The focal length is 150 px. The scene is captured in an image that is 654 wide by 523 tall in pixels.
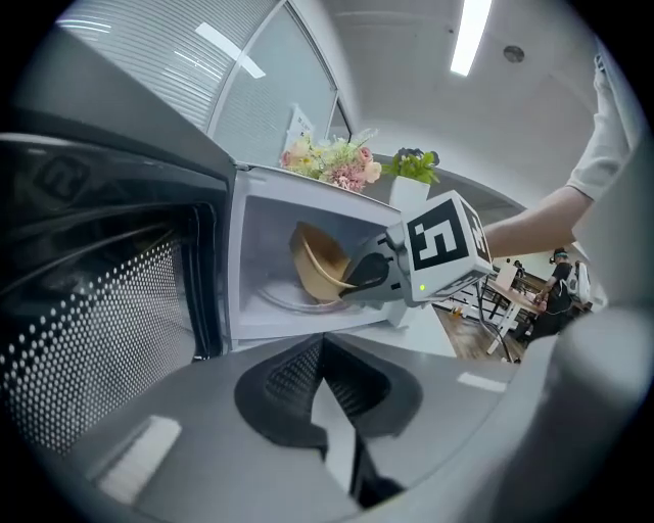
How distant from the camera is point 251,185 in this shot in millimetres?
145

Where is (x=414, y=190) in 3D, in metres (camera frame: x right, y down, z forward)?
(0.171, -0.128, 0.253)

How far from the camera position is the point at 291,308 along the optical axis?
0.26 metres

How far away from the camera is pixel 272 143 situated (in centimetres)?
79.9

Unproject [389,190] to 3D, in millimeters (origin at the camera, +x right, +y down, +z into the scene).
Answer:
(135, -139, 286)

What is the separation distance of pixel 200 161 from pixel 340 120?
237.2cm

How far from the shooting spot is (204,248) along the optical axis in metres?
0.10

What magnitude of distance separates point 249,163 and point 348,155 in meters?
0.17

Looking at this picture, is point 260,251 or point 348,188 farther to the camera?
point 260,251

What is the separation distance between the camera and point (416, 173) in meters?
0.26

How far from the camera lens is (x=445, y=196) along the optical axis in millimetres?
107

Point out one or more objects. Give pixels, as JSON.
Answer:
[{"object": "container", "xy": [318, 265]}, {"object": "door", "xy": [92, 306]}, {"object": "glass turntable", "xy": [280, 300]}]

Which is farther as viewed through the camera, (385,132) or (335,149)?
(385,132)

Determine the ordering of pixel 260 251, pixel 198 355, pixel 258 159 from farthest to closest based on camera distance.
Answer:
1. pixel 258 159
2. pixel 260 251
3. pixel 198 355

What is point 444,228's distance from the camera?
4.27 inches

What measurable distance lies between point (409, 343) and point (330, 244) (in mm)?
281

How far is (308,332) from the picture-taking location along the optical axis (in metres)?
0.26

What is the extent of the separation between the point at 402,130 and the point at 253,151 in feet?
8.18
